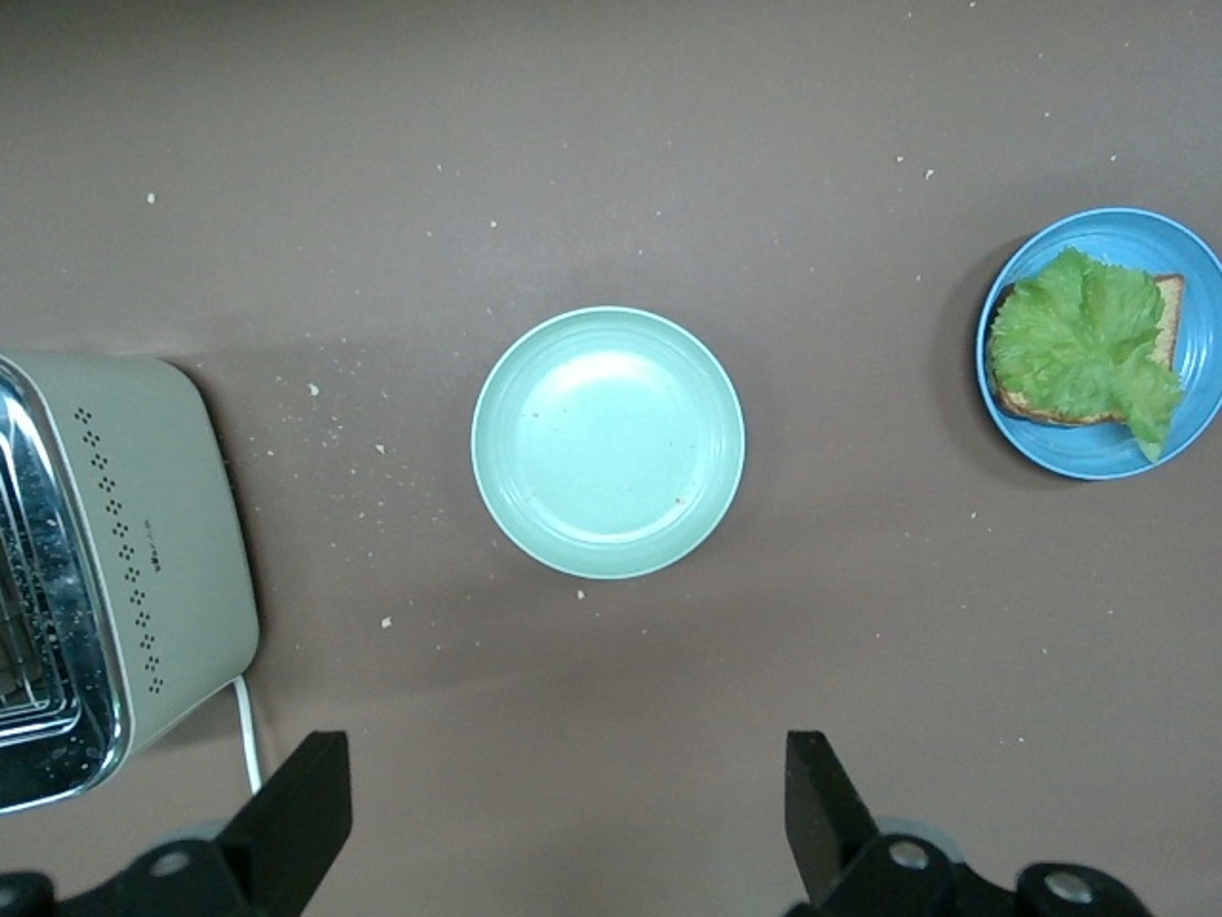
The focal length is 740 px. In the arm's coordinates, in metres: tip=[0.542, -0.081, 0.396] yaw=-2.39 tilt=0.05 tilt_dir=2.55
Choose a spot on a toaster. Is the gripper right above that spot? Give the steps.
Toaster: at (128, 621)
Spot straight below the gripper: (598, 479)
Gap right in the picture: about -0.258 m
Gap up in the picture: about -0.050 m
Picture right, in the arm's axes = (cos(yaw), sin(yaw)) = (cos(-2.39), sin(-2.39)) = (-0.731, -0.683)
Picture up, in the arm's axes = (-sin(yaw), cos(yaw)) = (0.683, -0.731)
Move = gap right * picture right + gap up * picture up = -0.258 * (-0.731, -0.683) + (-0.050) * (0.683, -0.731) = (0.154, 0.213) m
Target = tip + move = (0.542, -0.081) + (0.154, 0.213) = (0.696, 0.132) m
Length of the move = sqrt(0.154^2 + 0.213^2) = 0.263 m
Lined up (within 0.02 m)? 0.263 >= 0.02, so no
